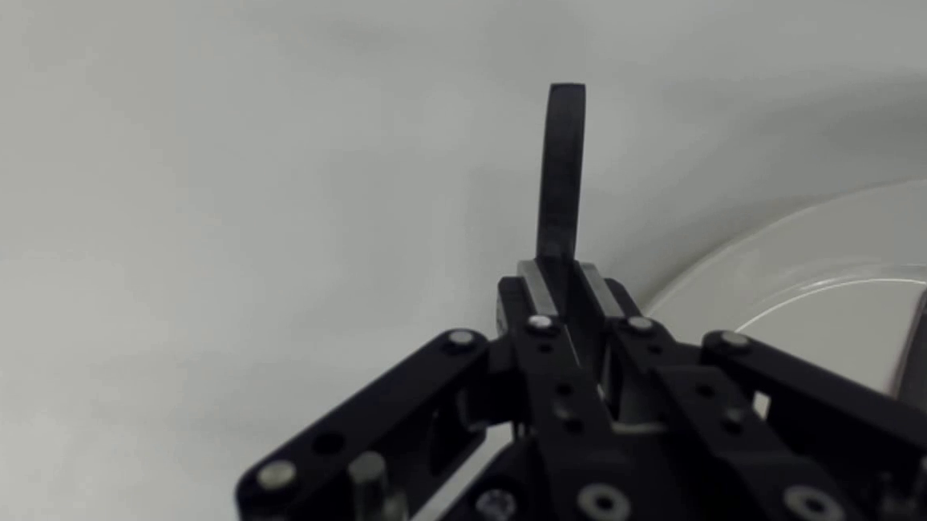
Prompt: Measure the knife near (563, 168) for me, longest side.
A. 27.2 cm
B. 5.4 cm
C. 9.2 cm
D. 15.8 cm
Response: B.

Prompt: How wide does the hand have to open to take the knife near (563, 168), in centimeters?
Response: 1.2 cm

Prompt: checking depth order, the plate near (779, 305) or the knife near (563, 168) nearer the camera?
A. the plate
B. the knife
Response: B.

